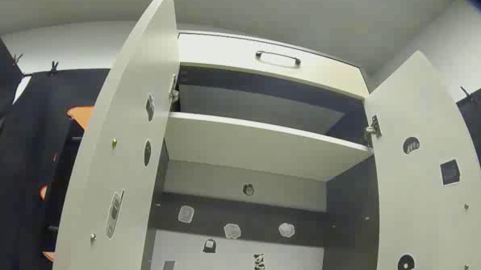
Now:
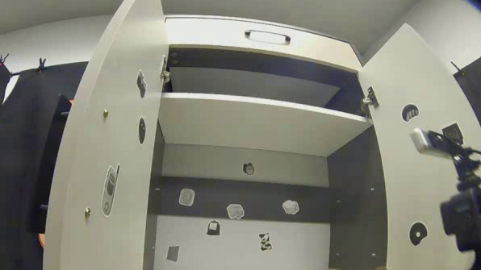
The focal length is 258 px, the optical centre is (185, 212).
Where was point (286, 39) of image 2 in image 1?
[296, 62]
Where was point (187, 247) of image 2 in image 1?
[183, 263]
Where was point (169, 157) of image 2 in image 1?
[172, 174]
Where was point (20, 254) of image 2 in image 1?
[18, 254]
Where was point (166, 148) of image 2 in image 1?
[169, 165]
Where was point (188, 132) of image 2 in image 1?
[192, 151]
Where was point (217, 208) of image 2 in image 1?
[215, 226]
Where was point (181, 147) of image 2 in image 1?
[184, 165]
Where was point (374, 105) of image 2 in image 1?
[377, 134]
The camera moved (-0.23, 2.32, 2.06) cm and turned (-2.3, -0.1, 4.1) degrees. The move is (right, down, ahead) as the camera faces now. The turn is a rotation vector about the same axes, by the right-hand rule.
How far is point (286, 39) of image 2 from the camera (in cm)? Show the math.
In image 1: (296, 62)
Lens distortion: too large to triangulate
Depth: about 53.5 cm
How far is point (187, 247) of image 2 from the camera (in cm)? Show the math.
In image 1: (183, 263)
Lens distortion: too large to triangulate
Depth: about 70.5 cm
